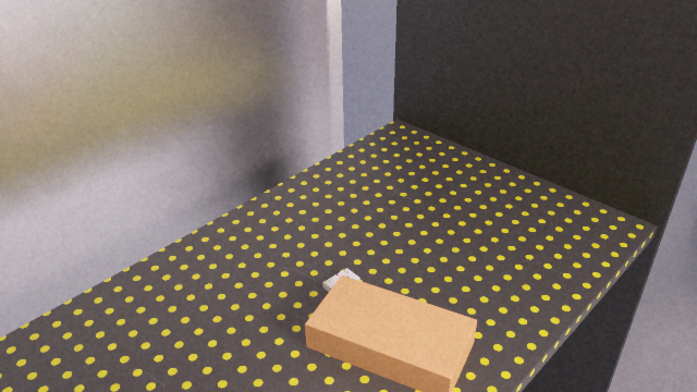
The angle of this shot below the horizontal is 35°.
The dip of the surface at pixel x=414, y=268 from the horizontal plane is 0°.
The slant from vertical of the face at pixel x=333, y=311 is 90°.
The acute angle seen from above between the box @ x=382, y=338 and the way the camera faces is 63°.
